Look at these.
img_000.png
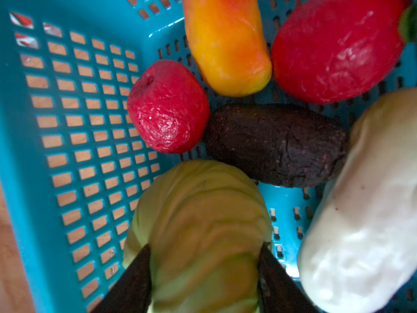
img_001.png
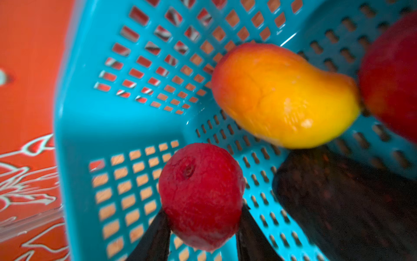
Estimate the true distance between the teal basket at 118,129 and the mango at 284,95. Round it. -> Roughly 5 inches.
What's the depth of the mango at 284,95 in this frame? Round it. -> Roughly 3 inches.
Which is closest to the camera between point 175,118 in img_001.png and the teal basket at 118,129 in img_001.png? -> The teal basket at 118,129 in img_001.png.
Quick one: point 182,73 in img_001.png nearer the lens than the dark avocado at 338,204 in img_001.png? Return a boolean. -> False
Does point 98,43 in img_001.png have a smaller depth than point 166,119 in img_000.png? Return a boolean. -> True
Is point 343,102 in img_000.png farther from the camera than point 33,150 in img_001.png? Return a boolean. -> False
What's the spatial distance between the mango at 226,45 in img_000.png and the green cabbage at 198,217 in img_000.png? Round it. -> Roughly 4 inches.
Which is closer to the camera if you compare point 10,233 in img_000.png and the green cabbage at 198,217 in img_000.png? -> The green cabbage at 198,217 in img_000.png.
